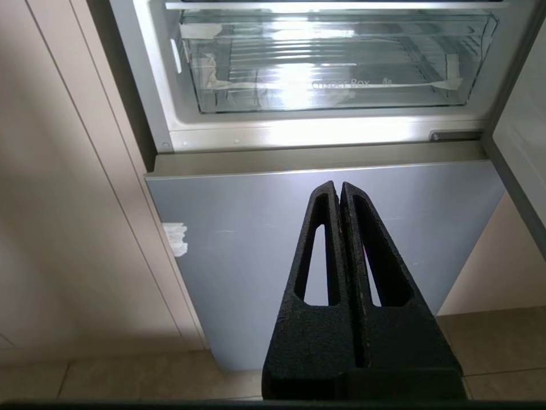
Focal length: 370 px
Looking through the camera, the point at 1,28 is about 50.3 cm away.
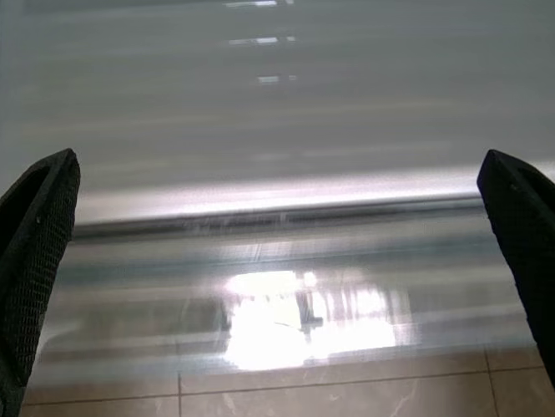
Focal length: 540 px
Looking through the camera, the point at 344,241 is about 33.3 cm away.
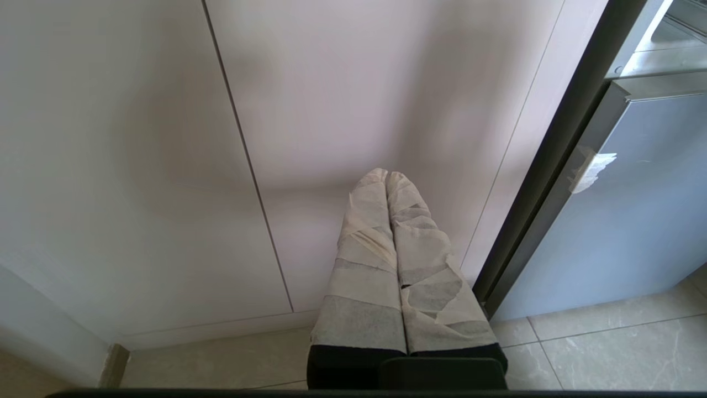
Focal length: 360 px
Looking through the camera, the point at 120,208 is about 61.8 cm away.
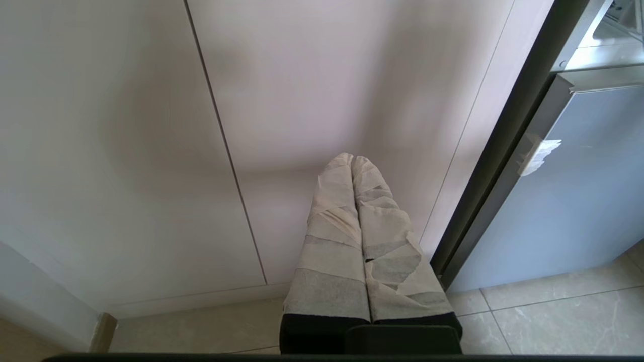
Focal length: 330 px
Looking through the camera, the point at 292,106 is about 55.2 cm away.
